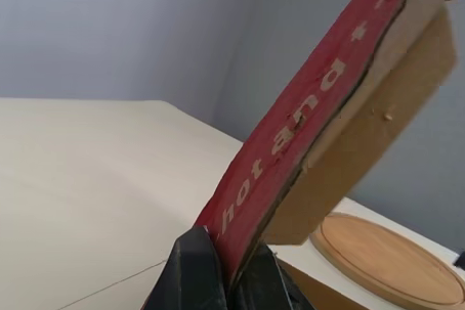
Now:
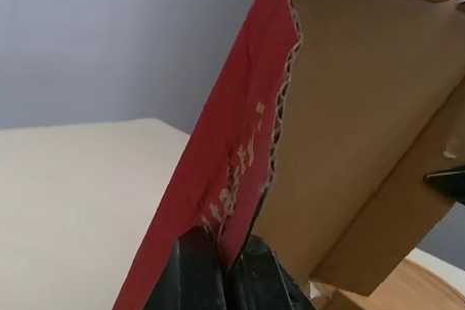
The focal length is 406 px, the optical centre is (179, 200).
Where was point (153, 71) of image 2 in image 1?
[157, 52]
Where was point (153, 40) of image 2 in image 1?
[158, 22]
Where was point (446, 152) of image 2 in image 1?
moved
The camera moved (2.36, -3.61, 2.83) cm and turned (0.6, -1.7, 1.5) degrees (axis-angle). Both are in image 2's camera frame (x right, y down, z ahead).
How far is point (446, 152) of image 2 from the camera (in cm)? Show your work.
Match in image 1: it moved, so can't triangulate
Depth ≈ 24.0 cm
